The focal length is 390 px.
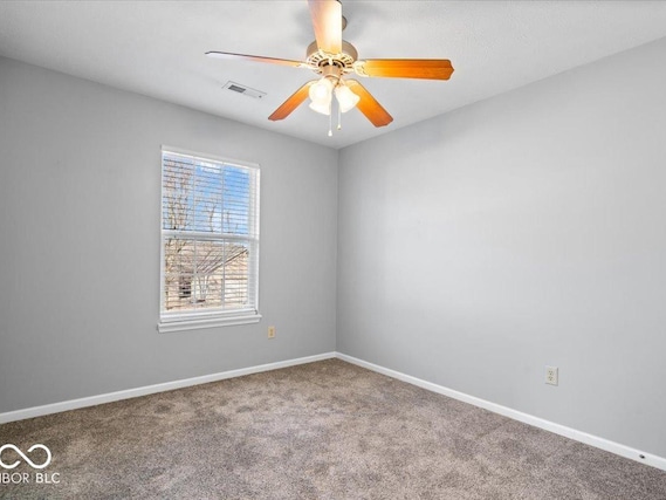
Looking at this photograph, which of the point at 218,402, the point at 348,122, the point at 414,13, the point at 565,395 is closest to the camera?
the point at 414,13

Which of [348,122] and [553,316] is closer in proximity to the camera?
[553,316]

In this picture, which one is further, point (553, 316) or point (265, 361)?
point (265, 361)

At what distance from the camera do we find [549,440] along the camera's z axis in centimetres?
244

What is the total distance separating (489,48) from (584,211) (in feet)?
3.86

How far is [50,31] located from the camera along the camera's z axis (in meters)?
2.33

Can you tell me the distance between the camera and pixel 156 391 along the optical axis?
3.22 m

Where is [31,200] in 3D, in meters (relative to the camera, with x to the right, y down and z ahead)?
(-2.05, -0.33, 2.72)

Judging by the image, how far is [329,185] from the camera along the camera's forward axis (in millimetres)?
4405

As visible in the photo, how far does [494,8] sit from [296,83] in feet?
4.64

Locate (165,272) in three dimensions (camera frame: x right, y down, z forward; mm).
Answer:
(-1403, 186, 3337)

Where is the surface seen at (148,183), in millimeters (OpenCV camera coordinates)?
(-1487, -538, 3204)

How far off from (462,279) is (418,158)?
118cm

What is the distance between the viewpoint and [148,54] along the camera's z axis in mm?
2533

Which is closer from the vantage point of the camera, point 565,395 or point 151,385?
point 565,395

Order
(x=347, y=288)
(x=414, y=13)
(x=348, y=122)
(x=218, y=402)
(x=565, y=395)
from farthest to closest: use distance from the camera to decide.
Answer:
(x=347, y=288) > (x=348, y=122) > (x=218, y=402) > (x=565, y=395) > (x=414, y=13)

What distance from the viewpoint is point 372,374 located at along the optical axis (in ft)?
12.5

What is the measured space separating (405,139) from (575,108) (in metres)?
1.49

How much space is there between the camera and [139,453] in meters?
2.24

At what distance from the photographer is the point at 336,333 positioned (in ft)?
14.6

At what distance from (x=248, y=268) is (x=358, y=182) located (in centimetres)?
147

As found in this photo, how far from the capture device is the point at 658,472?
2.08 metres

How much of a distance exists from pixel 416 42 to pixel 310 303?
275cm
